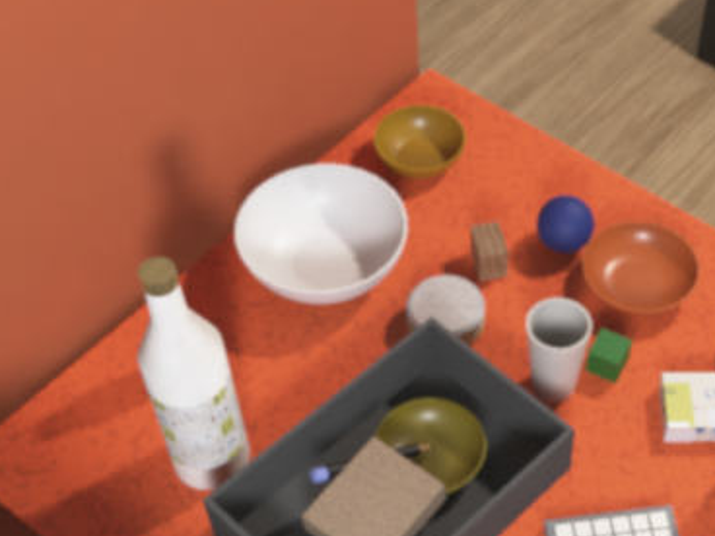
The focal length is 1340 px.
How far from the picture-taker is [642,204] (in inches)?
61.83

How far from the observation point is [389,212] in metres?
1.532

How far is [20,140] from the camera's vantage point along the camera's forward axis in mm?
1294

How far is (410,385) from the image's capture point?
1426 mm

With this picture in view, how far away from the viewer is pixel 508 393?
4.414 ft

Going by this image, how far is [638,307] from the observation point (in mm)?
1467

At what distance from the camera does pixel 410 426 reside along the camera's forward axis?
1.383m

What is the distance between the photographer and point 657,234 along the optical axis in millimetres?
1510

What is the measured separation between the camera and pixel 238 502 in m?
1.311
